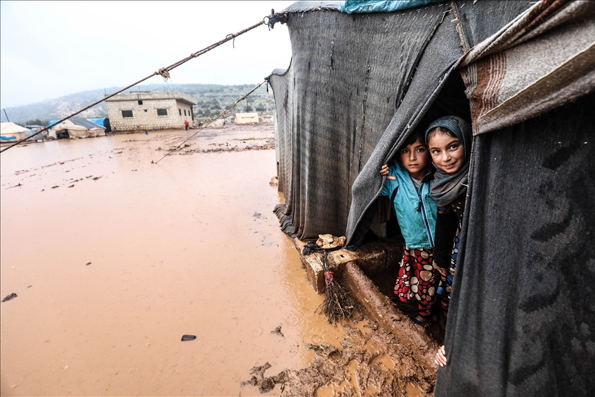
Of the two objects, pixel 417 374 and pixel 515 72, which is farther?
pixel 417 374

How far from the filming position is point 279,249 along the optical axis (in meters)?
4.24

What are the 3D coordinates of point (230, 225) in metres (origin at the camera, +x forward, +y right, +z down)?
(5.27, -1.31, 0.52)

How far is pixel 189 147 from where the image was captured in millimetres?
16078

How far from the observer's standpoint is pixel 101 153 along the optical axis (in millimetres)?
16078

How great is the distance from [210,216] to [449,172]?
490 cm

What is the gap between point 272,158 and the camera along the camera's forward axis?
11.5m

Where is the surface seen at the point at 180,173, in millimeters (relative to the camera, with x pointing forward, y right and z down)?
(9820, -4270, -900)

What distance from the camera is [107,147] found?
61.2 ft

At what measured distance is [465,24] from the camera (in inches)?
61.6

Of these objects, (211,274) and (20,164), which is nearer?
(211,274)

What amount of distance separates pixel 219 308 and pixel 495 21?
3328mm

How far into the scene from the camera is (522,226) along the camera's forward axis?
1.22 meters

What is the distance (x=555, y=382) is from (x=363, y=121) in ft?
7.54

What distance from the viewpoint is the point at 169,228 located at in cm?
528

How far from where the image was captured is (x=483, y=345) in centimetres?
139

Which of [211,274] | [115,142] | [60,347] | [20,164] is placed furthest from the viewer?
[115,142]

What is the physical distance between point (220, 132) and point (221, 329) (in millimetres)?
22982

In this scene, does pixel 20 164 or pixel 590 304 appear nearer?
pixel 590 304

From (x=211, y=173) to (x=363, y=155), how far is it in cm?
768

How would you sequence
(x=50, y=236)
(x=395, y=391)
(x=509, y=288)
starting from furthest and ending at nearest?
(x=50, y=236) → (x=395, y=391) → (x=509, y=288)

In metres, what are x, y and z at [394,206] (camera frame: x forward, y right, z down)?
(2.33, 0.84, 0.07)

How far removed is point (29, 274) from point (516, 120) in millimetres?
6122
